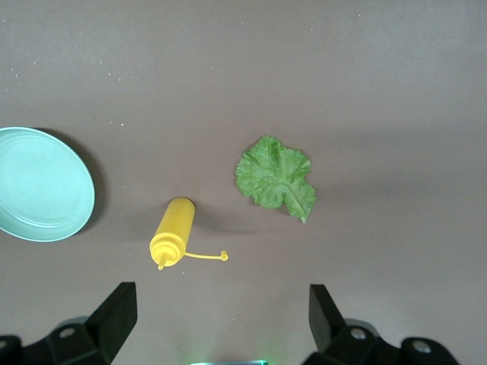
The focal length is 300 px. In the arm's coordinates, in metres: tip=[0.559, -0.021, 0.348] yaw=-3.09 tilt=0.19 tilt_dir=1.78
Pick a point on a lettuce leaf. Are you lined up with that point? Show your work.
Lettuce leaf: at (274, 179)
Where the gripper would land: (230, 157)
Gap right in the image ~ 0.073 m
Gap up in the image ~ -0.036 m
Image right, in the arm's axes = (cos(yaw), sin(yaw)) = (cos(-3.09), sin(-3.09)) = (-0.999, -0.052)
Image up, in the arm's axes = (-sin(yaw), cos(yaw)) = (0.052, -0.999)
Move = gap right * image right + gap up * image up = 0.073 * (-0.999, -0.052) + (-0.036) * (0.052, -0.999) = (-0.075, 0.032) m
New position = tip + move = (0.559, -0.021) + (-0.075, 0.032) = (0.484, 0.011) m
Distance to move = sqrt((-0.075)**2 + 0.032**2) = 0.082 m
Lined up (within 0.02 m)? 0.082 >= 0.02, so no
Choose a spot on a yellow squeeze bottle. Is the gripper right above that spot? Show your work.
Yellow squeeze bottle: at (173, 232)
Where the gripper would land: (230, 157)
Gap right in the image ~ -0.077 m
Gap up in the image ~ -0.074 m
Image right, in the arm's axes = (cos(yaw), sin(yaw)) = (cos(-3.09), sin(-3.09)) = (-0.999, -0.052)
Image up, in the arm's axes = (-sin(yaw), cos(yaw)) = (0.052, -0.999)
Move = gap right * image right + gap up * image up = -0.077 * (-0.999, -0.052) + (-0.074) * (0.052, -0.999) = (0.073, 0.078) m
New position = tip + move = (0.559, -0.021) + (0.073, 0.078) = (0.632, 0.057) m
Distance to move = sqrt(0.073**2 + 0.078**2) = 0.107 m
Lined up (within 0.02 m)? 0.107 >= 0.02, so no
